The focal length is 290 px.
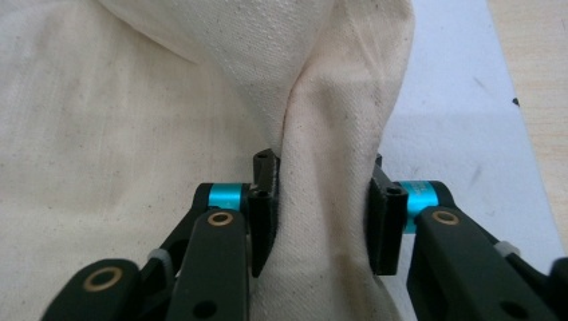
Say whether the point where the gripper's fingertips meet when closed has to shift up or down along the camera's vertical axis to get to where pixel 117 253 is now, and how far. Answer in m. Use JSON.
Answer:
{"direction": "down", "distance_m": 0.028}

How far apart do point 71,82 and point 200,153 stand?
3.44 inches

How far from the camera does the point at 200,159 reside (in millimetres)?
121

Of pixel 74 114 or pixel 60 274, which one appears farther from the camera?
pixel 74 114

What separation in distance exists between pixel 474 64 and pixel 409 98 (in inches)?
1.42

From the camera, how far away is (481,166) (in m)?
0.115

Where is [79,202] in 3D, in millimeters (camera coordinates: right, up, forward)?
(-91, -19, 128)

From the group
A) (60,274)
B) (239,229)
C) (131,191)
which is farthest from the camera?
(131,191)

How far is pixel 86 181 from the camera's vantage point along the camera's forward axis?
0.131 m

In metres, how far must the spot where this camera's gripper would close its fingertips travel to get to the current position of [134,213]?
0.077

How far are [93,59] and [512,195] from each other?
20.5cm

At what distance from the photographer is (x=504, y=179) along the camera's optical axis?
112mm

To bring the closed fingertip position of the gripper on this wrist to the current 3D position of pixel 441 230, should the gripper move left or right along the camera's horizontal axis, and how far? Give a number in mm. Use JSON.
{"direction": "right", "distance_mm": 26}

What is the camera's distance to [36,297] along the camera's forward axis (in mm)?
105

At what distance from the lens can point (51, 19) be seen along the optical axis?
0.163m

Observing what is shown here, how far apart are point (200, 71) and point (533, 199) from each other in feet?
0.504

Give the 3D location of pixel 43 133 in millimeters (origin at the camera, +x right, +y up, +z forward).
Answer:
(-116, 13, 140)

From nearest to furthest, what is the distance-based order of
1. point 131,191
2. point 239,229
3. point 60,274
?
point 239,229
point 60,274
point 131,191

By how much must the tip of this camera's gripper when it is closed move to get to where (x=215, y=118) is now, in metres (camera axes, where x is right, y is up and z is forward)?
(-0.040, 0.026, 0.021)

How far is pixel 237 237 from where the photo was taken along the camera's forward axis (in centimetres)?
6.3

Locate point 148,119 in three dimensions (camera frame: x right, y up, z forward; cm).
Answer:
(-6.7, 2.0, 14.2)

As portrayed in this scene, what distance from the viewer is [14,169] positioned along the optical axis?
0.133 metres

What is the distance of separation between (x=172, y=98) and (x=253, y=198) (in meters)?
0.086

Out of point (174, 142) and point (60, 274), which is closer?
point (60, 274)

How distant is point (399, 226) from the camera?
77 mm

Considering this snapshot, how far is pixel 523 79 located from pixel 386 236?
14.0 cm
